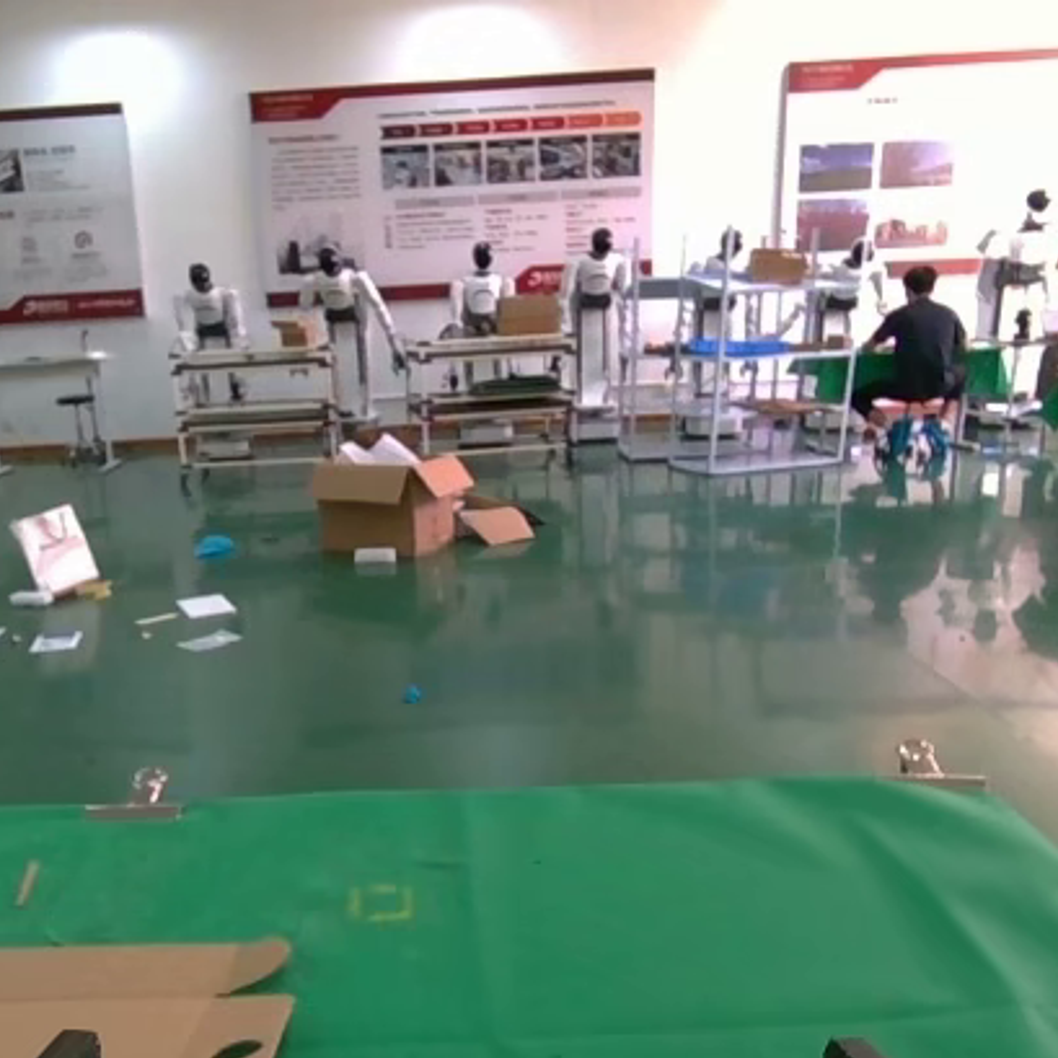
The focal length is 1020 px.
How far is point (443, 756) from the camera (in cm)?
277.3
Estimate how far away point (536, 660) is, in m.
3.422
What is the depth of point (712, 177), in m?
6.264
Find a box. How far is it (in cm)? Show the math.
Location: (376, 505)
Edges: (320, 511), (454, 505)
Span in the image = √((454 - 320)² + (511 - 505)²) = 134 px
Real span ≈ 58.3 cm
Distance from the camera = focal length × real span / span in the image = 1020 × 58.3 / 134 = 443.8 cm
